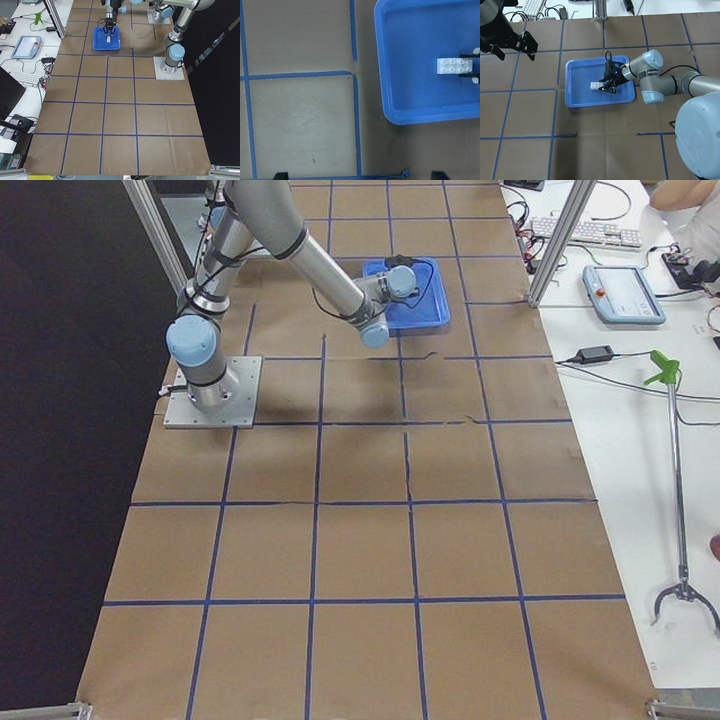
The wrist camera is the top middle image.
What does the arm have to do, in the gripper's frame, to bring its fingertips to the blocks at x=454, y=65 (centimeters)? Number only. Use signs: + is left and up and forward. [-21.7, 7.5, 32.6]
